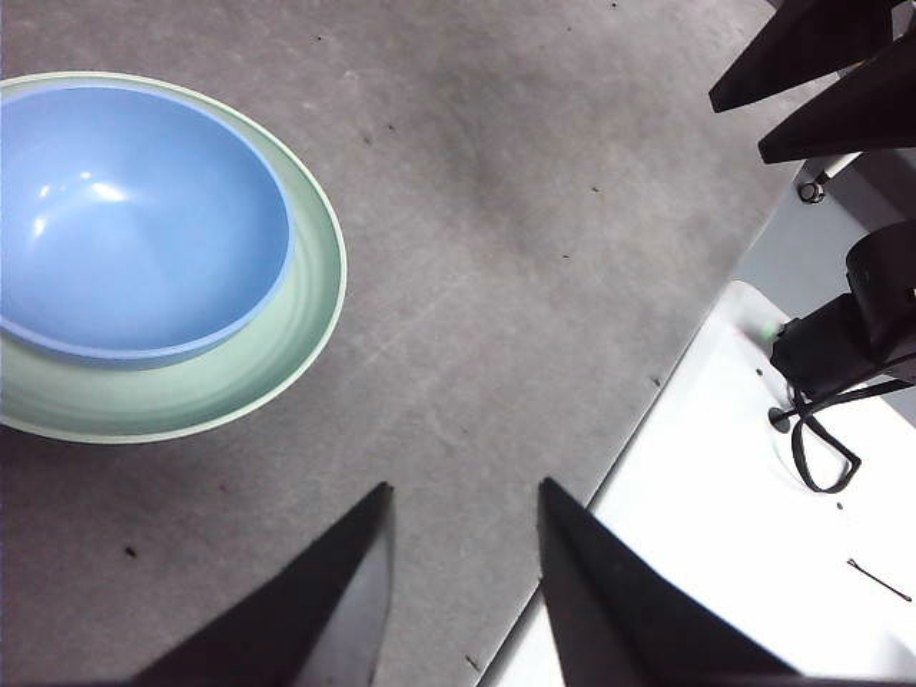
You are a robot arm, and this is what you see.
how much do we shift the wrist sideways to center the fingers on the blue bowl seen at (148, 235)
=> I'd say 15.1 cm to the left.
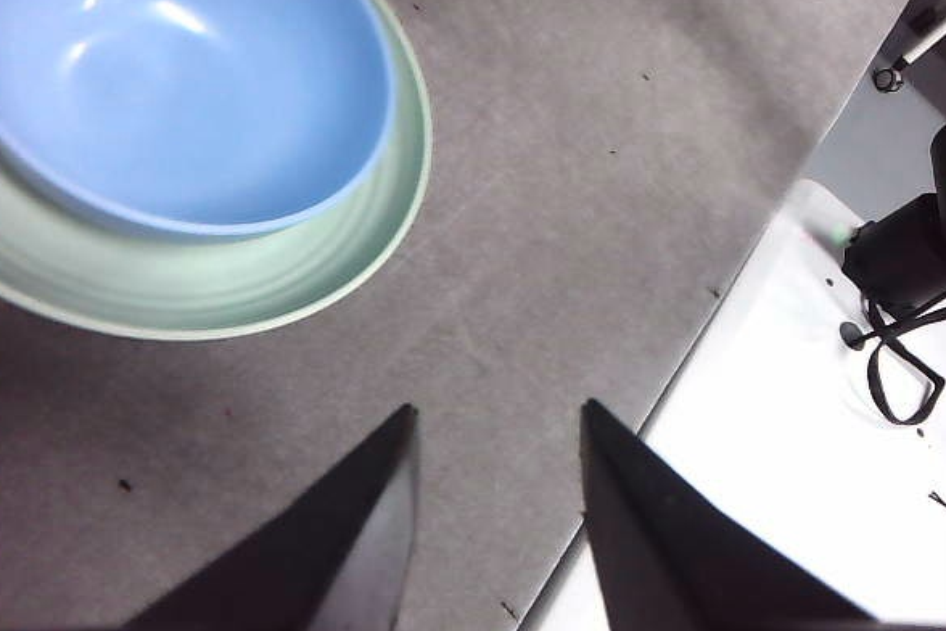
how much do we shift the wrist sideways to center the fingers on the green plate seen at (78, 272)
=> I'd say 14.6 cm to the left.
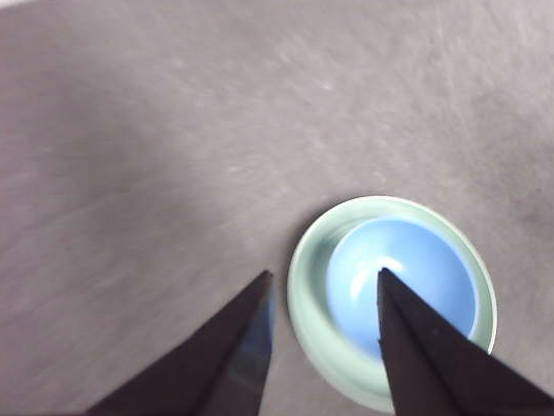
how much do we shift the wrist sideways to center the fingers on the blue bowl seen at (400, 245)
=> I'd say 7.0 cm to the right.
